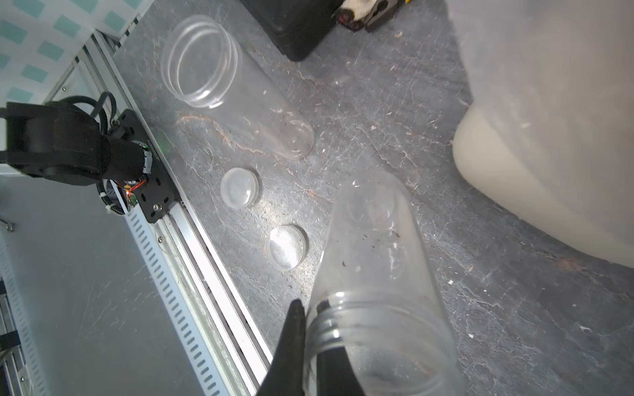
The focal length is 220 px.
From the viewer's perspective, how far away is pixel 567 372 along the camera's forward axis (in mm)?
212

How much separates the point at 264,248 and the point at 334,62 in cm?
25.7

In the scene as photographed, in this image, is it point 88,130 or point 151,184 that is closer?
point 88,130

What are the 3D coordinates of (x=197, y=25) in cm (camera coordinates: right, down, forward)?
(-7.7, -10.4, 14.9)

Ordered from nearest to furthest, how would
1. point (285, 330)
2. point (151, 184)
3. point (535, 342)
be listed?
point (285, 330), point (535, 342), point (151, 184)

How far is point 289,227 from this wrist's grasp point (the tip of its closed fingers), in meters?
0.196

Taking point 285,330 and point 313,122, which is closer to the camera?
point 285,330

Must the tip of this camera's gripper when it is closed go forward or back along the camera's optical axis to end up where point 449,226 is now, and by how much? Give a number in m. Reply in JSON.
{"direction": "forward", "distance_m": 0.153}

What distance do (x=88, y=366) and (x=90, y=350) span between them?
2.5 centimetres

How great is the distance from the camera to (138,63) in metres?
0.416

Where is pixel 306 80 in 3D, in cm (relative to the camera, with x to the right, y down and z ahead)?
(-0.7, -14.6, 31.1)

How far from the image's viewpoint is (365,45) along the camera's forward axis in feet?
0.949

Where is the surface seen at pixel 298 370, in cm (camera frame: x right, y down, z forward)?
(-0.4, 4.9, 6.5)

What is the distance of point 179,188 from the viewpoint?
0.366m

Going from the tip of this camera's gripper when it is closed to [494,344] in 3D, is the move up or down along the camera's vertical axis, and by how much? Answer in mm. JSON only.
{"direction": "down", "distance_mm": 97}

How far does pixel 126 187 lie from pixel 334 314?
461mm

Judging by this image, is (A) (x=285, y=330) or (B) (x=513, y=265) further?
(B) (x=513, y=265)

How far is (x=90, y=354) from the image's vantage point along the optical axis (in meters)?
0.395

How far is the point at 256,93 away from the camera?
17.3cm

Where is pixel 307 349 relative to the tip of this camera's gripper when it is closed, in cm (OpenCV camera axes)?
(-0.2, 0.0, -1.8)

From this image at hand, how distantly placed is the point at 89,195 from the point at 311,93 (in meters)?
0.466

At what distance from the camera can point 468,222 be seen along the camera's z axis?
243mm

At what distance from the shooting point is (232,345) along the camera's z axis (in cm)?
32.0

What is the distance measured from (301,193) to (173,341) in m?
0.300

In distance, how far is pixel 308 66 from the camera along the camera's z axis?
311 mm

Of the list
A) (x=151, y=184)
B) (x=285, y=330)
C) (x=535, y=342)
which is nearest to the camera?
(x=285, y=330)

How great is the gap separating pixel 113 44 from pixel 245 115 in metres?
0.534
